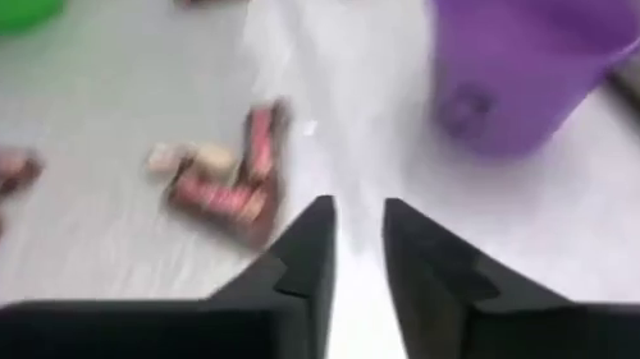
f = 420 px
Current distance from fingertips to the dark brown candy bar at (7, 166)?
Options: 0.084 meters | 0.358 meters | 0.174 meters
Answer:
0.358 meters
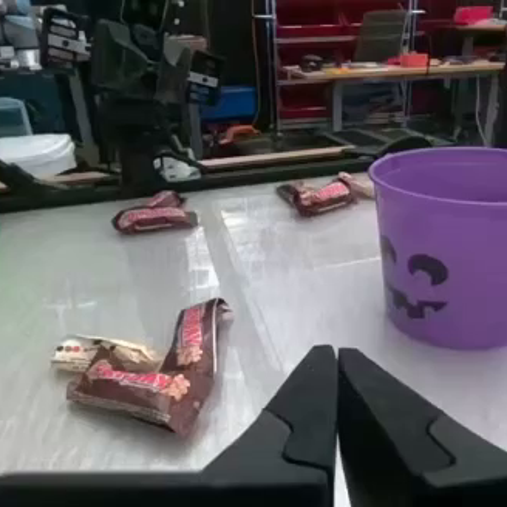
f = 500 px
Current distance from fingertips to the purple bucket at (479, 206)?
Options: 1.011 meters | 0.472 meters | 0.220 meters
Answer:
0.220 meters
